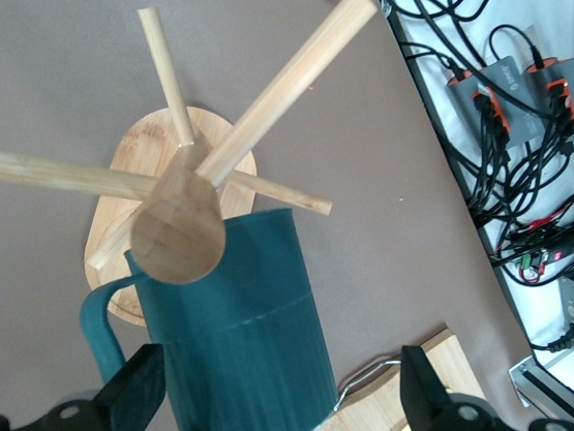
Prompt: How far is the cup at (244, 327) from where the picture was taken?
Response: 14.8 cm

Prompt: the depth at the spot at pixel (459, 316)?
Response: 49.3 cm

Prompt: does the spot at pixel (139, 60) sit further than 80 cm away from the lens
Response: No

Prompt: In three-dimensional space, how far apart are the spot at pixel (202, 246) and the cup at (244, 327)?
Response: 5.3 cm

